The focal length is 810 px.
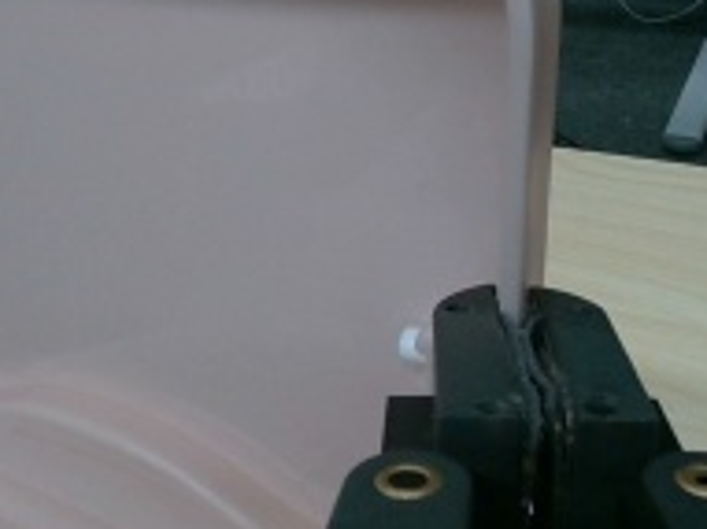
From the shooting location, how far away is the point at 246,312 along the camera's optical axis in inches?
7.08

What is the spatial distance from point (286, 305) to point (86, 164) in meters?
0.06

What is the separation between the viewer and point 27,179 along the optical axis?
201 mm

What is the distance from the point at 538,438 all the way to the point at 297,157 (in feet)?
0.31

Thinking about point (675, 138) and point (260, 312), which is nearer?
point (260, 312)

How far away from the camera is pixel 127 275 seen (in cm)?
19.5

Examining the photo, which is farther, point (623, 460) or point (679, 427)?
point (679, 427)

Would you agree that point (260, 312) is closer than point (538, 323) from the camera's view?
No

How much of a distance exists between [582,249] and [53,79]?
0.974ft

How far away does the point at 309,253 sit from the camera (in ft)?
0.55

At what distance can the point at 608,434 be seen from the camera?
7.4 centimetres

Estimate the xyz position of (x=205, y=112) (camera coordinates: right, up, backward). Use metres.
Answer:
(-0.030, 0.031, -0.170)

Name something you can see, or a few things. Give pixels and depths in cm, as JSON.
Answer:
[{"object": "lid", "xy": [142, 175], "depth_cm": 18.3}]

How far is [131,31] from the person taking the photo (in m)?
0.17

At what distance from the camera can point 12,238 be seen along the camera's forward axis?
0.21 meters

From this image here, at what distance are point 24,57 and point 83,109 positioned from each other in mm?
18

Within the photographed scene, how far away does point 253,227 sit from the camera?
0.17 meters

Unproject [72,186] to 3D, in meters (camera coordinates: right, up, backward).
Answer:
(-0.064, 0.018, -0.195)
